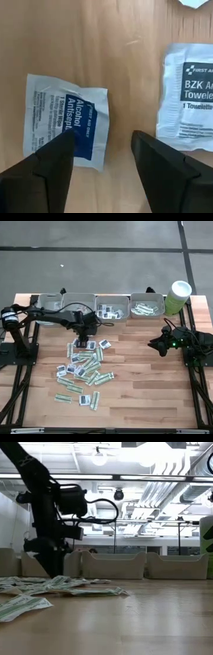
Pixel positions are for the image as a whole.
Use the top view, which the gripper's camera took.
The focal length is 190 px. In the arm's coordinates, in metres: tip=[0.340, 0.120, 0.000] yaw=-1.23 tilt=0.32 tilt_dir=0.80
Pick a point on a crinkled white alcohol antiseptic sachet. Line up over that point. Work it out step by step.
Crinkled white alcohol antiseptic sachet: pixel (66, 121)
Spot straight below the gripper: (107, 141)
Gap right in the picture: about -0.022 m
Gap up in the picture: about 0.013 m
Picture right, in the arm's axes = (cos(yaw), sin(yaw)) = (cos(-1.23), sin(-1.23)) = (0.334, -0.942)
Picture up, in the arm's axes = (-sin(yaw), cos(yaw)) = (0.942, 0.334)
Move = gap right * picture right + gap up * picture up = -0.022 * (0.334, -0.942) + 0.013 * (0.942, 0.334) = (0.005, 0.025) m
Target = tip + move = (0.340, 0.120) + (0.005, 0.025) = (0.345, 0.145) m
Distance to move = sqrt(0.005^2 + 0.025^2) = 0.025 m
Already lined up (within 0.02 m)? 0.025 >= 0.02, so no
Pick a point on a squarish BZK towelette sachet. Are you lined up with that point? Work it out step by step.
Squarish BZK towelette sachet: pixel (212, 97)
Spot straight below the gripper: (107, 141)
Gap right in the picture: about 0.053 m
Gap up in the picture: about 0.026 m
Picture right, in the arm's axes = (cos(yaw), sin(yaw)) = (cos(-1.23), sin(-1.23)) = (0.334, -0.942)
Picture up, in the arm's axes = (-sin(yaw), cos(yaw)) = (0.942, 0.334)
Move = gap right * picture right + gap up * picture up = 0.053 * (0.334, -0.942) + 0.026 * (0.942, 0.334) = (0.042, -0.041) m
Target = tip + move = (0.340, 0.120) + (0.042, -0.041) = (0.382, 0.079) m
Distance to move = sqrt(0.042^2 + (-0.041)^2) = 0.059 m
Lined up (within 0.02 m)? 0.059 >= 0.02, so no
